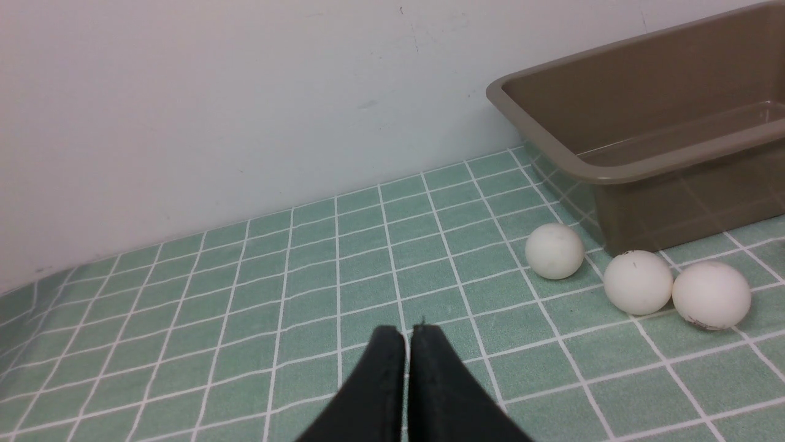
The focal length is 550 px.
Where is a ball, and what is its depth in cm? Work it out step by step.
Location: (554, 250)
Opposite edges: (534, 230), (575, 272)
Apparent size = √((575 − 534)² + (272 − 230)²) = 59 px
Real size ≈ 4.0 cm
Depth = focal length × real size / apparent size = 550 × 4.0 / 59 = 37.3 cm
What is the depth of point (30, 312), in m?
0.54
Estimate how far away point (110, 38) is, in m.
0.50
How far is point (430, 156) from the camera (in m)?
0.60
